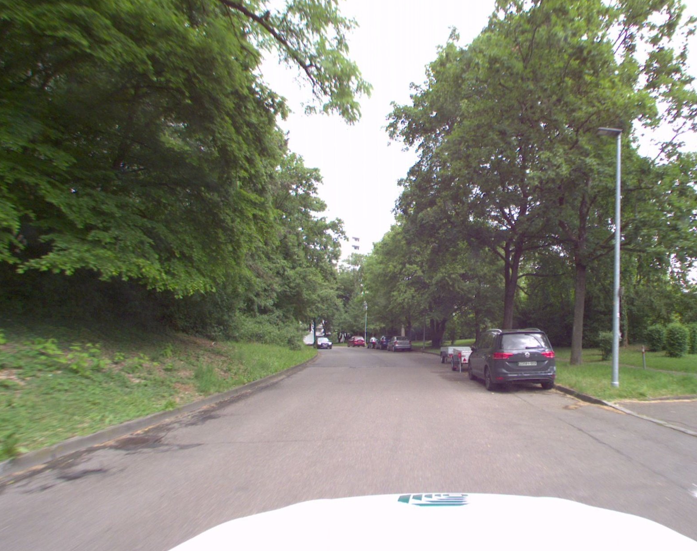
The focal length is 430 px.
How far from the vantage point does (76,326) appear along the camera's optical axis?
514 inches

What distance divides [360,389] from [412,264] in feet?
94.8

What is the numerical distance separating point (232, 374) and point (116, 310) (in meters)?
4.59

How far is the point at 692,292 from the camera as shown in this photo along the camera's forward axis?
2683cm

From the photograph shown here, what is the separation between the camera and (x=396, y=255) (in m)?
40.6

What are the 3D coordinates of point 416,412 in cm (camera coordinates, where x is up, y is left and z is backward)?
(-260, -132, -802)

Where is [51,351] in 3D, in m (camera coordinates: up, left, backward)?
(-1.44, 5.27, -8.89)

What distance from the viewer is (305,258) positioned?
38021mm

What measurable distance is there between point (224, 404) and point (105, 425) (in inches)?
126

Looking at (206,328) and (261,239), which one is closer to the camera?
(261,239)

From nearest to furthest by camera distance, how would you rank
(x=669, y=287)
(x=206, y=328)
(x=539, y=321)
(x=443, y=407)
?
1. (x=443, y=407)
2. (x=206, y=328)
3. (x=669, y=287)
4. (x=539, y=321)

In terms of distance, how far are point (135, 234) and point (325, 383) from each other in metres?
6.66

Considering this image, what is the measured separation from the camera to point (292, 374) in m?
17.7

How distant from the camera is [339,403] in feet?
31.4

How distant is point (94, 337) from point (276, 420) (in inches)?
286

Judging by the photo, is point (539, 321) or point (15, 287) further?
point (539, 321)

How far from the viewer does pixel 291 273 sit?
32475 millimetres

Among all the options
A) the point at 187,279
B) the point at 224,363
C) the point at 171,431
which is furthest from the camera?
the point at 224,363

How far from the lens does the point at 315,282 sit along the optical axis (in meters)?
32.8

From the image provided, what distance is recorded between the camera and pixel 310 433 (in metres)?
6.70

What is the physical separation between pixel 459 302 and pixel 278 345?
15779mm

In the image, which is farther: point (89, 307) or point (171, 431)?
point (89, 307)

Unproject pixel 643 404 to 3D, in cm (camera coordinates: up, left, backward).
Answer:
(-241, -565, -723)
